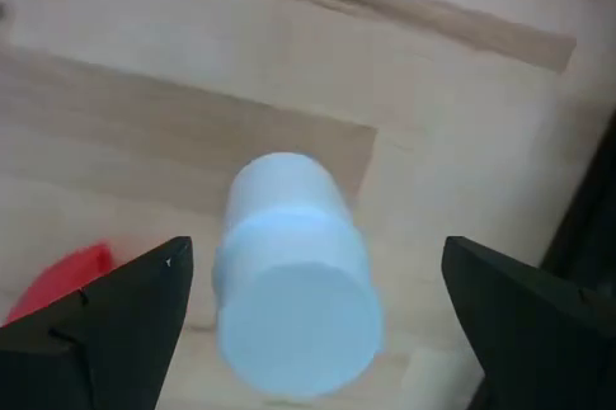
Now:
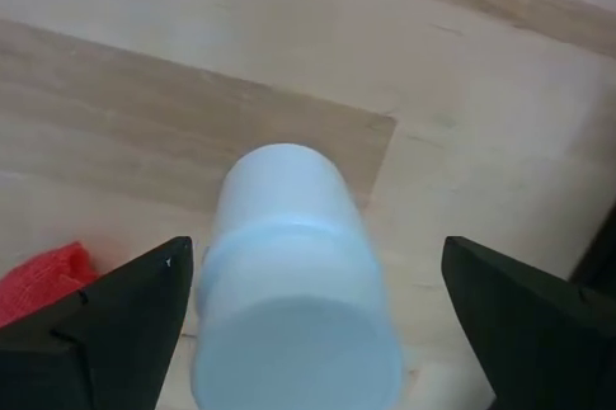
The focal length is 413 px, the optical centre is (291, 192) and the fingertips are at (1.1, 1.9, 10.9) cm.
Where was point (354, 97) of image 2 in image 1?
[341, 111]
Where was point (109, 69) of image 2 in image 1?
[133, 93]
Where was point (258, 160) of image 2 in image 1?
[260, 167]
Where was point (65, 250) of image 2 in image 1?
[91, 252]
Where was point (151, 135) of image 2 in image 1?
[168, 148]
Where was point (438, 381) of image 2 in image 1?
[429, 367]
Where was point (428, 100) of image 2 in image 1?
[404, 113]
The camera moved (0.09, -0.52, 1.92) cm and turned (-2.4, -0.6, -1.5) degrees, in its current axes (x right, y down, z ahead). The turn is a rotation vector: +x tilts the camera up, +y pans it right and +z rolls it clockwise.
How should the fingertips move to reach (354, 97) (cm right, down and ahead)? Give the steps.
In image 1: (341, 111)
Lens distortion: small
Without the rotation = (341, 111) rotated by (2.4, 0.6, 1.5) degrees = (348, 94)
Disparity in x = 348 - 354 = -6 px, too small to triangulate
Depth ≈ 12.1 cm
Right of the camera = (x - centre x) * depth / focal length = (354 - 291) * 12.1 / 413 = 1.8 cm
Down from the camera = (y - centre y) * depth / focal length = (97 - 192) * 12.1 / 413 = -2.8 cm
Offset = (right, down, depth) - fingertips = (1.8, -2.8, 12.1) - (1.1, 1.9, 10.9) = (0.7, -4.7, 1.2) cm
Would closing now pinch that exact spot? no
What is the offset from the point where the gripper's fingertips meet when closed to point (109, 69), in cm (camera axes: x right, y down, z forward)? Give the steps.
In image 1: (133, 93)
Lens distortion: small
Without the rotation = (133, 93) rotated by (2.4, 0.6, 1.5) degrees = (139, 71)
Disparity in x = 139 - 109 = 30 px
Pixels from centre = 139 - 291 = -152 px
Depth = (focal length * move right - pixels from centre * move ahead) / disparity = (413 * 0.09 - (-152) * 1.92) / 30 = (37.17 - (-291.84)) / 30 = 329.01 / 30 = 11.0 cm
Right of the camera = (x - centre x) * depth / focal length = (109 - 291) * 11.0 / 413 = -4.8 cm
Down from the camera = (y - centre y) * depth / focal length = (69 - 192) * 11.0 / 413 = -3.3 cm
Offset = (right, down, depth) - fingertips = (-4.8, -3.3, 11.0) - (1.1, 1.9, 10.9) = (-5.9, -5.2, 0.1) cm
Would closing now pinch that exact spot? no
